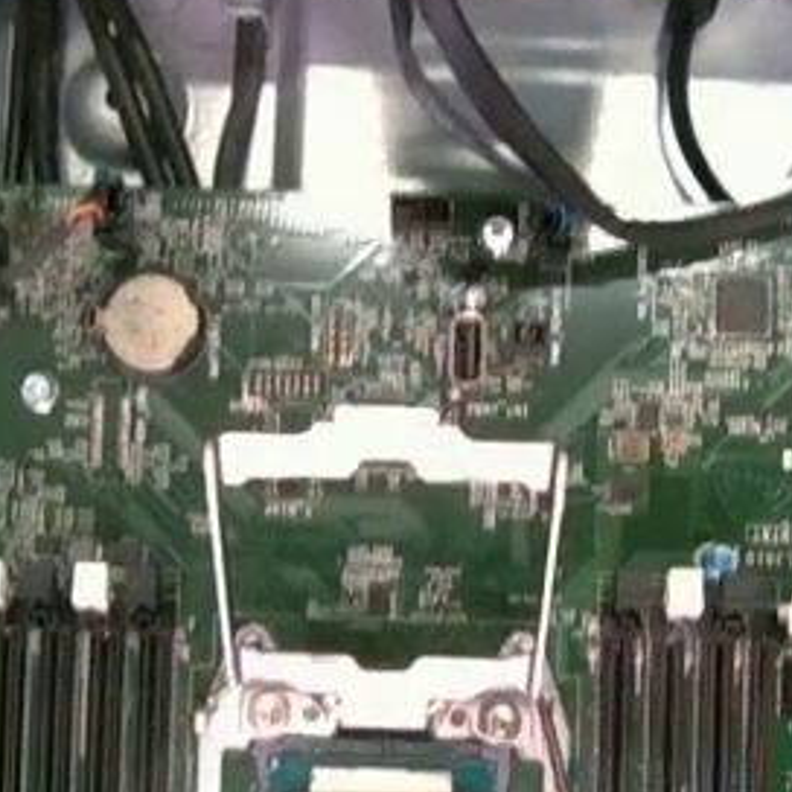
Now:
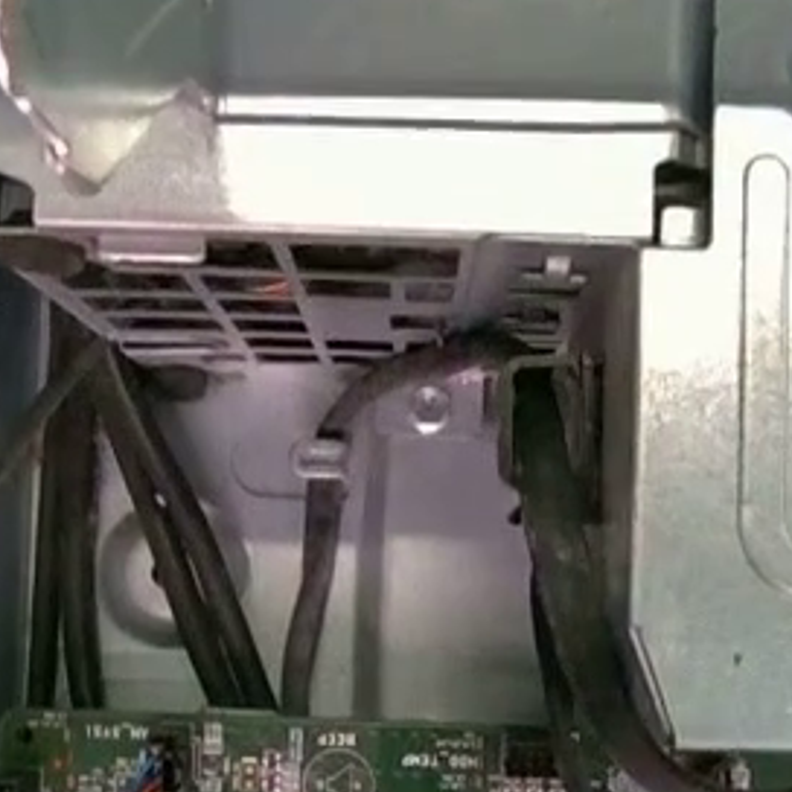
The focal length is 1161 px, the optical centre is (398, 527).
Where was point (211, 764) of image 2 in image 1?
[150, 226]
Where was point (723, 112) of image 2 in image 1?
out of view
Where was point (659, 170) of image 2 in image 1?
out of view
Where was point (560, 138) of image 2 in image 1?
out of view
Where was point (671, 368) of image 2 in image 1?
out of view
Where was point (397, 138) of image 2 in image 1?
out of view
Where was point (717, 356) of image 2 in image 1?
out of view
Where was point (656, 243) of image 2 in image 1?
out of view
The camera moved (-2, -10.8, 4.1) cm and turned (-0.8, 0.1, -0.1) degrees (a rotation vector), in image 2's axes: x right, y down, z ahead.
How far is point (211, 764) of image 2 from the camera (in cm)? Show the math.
Same point in image 1: (150, 226)
Lens distortion: small
Without the rotation = (150, 226) rotated by (0.8, -0.1, 0.1) degrees = (147, 208)
Disparity in y = 208 - 764 = -556 px
Pixels from centre = 208 - 527 = -319 px
Depth = (focal length × move down - pixels from centre × move ahead) / disparity = (1161 × (-10.8) - (-319) × 4.1) / (-556) = (-12538.8 - (-1307.9)) / (-556) = -11230.9 / (-556) = 20.2 cm
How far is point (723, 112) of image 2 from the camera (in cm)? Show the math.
Same point in image 1: out of view, so can't triangulate
Estimated depth ≈ 12.1 cm
